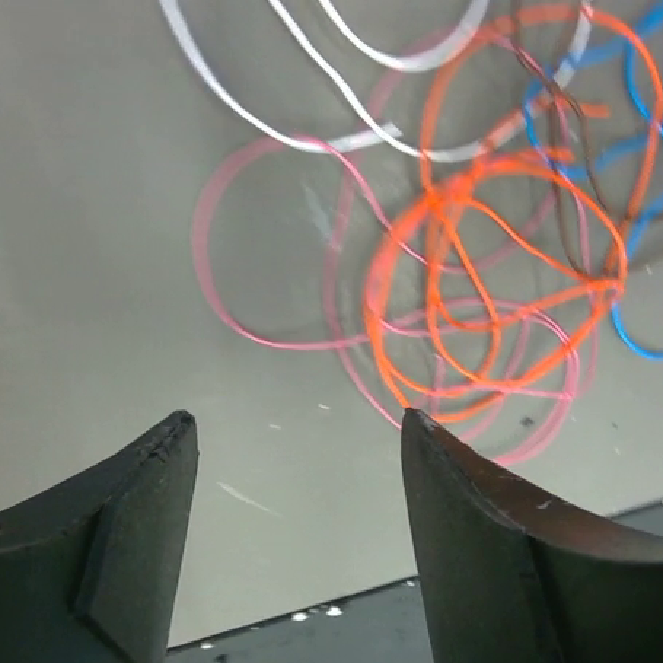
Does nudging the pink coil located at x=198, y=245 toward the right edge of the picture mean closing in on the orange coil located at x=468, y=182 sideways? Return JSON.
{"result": "yes"}
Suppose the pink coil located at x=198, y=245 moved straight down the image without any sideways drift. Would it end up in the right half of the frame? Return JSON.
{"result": "no"}
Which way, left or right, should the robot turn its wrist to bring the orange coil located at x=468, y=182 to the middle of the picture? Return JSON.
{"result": "right"}
